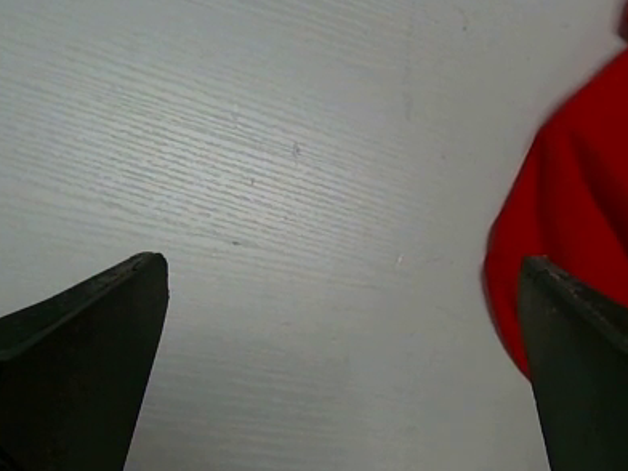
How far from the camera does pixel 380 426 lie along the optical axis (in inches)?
11.92

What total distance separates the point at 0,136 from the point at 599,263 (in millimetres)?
284

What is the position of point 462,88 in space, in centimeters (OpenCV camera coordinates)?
(7.9, -7.8, 32.7)

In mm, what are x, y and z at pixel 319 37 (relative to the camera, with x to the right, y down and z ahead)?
(3, -97, 303)

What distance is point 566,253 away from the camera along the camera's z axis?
1.044 ft

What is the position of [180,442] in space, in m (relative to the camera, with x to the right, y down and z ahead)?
(-0.056, 0.087, 0.274)

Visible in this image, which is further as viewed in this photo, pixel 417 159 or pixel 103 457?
pixel 417 159

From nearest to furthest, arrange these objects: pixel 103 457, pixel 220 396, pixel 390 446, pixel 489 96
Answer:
pixel 103 457
pixel 220 396
pixel 390 446
pixel 489 96

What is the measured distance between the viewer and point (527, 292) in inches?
5.37

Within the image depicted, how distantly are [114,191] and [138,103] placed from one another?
0.04 m

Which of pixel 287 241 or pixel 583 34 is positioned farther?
pixel 583 34

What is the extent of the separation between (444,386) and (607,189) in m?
0.13

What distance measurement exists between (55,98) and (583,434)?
240 mm

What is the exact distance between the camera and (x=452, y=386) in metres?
0.32

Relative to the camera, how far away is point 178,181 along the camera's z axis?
27.9 centimetres

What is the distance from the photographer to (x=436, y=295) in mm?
315

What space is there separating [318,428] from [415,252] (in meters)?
0.10

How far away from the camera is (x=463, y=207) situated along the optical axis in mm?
324

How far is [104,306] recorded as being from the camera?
12.0 cm

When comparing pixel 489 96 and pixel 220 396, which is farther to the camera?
pixel 489 96

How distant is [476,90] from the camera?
0.33 metres

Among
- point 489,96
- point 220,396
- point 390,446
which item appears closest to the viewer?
point 220,396

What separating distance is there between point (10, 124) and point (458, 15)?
0.23 metres
